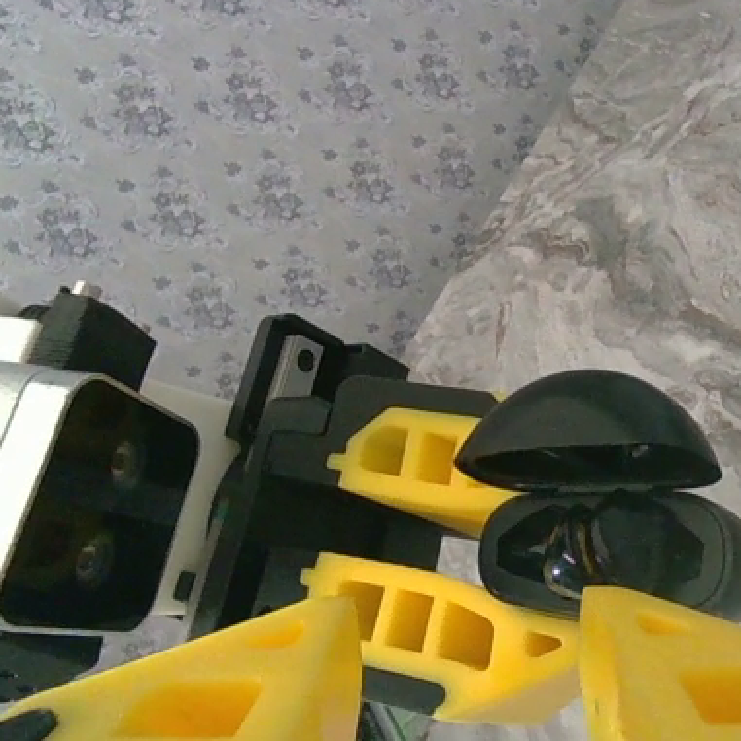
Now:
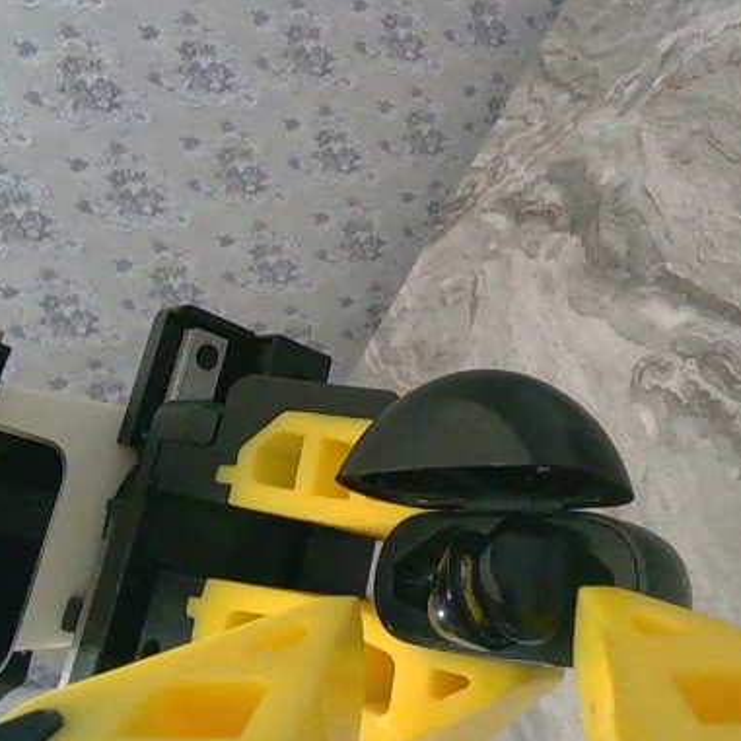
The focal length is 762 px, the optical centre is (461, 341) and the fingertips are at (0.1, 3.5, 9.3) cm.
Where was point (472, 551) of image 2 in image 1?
[583, 520]
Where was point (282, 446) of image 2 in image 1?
[387, 438]
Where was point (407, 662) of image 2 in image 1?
[506, 625]
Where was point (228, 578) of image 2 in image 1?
[339, 552]
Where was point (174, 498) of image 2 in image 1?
[285, 482]
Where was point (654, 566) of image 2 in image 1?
[738, 540]
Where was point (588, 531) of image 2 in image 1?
[679, 508]
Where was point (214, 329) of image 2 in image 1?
[312, 336]
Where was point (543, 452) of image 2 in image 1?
[647, 435]
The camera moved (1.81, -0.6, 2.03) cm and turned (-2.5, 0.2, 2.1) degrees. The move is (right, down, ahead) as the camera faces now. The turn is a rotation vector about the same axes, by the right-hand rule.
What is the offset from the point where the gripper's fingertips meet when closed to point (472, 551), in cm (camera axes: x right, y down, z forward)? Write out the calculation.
In image 1: (583, 520)
Lens distortion: small
Corrected for the turn = (583, 520) rotated by (2.5, -0.2, -2.1) degrees = (585, 481)
Shift in x = 585 - 472 = 113 px
Pixels from centre = 585 - 461 = 124 px
Depth = (focal length · move right - pixels from centre · move ahead) / shift = (762 · 1.81 - 124 · 2.03) / 113 = (1379.22 - 251.72) / 113 = 1127.5 / 113 = 10.0 cm
Right of the camera = (x - centre x) · depth / focal length = (472 - 461) · 10.0 / 762 = 0.1 cm
Down from the camera = (y - centre y) · depth / focal length = (551 - 341) · 10.0 / 762 = 2.8 cm
From the fingertips = (right, down, depth) - fingertips = (0.1, 2.8, 10.0) - (0.1, 3.5, 9.3) = (0.0, -0.7, 0.7) cm
Between the fingers? maybe
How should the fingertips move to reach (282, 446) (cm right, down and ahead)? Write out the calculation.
In image 1: (387, 438)
Lens distortion: small
Corrected for the turn = (387, 438) rotated by (2.5, -0.2, -2.1) degrees = (388, 407)
Shift in x = 388 - 282 = 106 px
Pixels from centre = 388 - 461 = -73 px
Depth = (focal length · move right - pixels from centre · move ahead) / shift = (762 · 1.81 - (-73) · 2.03) / 106 = (1379.22 - (-148.19)) / 106 = 1527.41 / 106 = 14.4 cm
Right of the camera = (x - centre x) · depth / focal length = (282 - 461) · 14.4 / 762 = -3.4 cm
Down from the camera = (y - centre y) · depth / focal length = (446 - 341) · 14.4 / 762 = 2.0 cm
From the fingertips = (right, down, depth) - fingertips = (-3.4, 2.0, 14.4) - (0.1, 3.5, 9.3) = (-3.5, -1.5, 5.1) cm
Between the fingers? no
